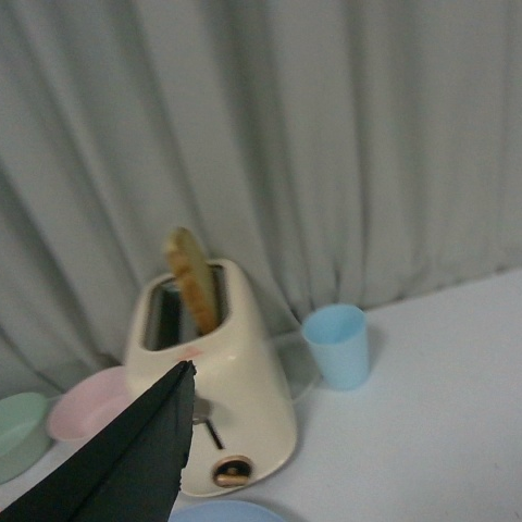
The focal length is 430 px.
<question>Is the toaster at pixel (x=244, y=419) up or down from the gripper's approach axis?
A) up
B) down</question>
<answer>B</answer>
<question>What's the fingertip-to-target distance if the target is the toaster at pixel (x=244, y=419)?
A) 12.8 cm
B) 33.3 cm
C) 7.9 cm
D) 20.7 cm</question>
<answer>B</answer>
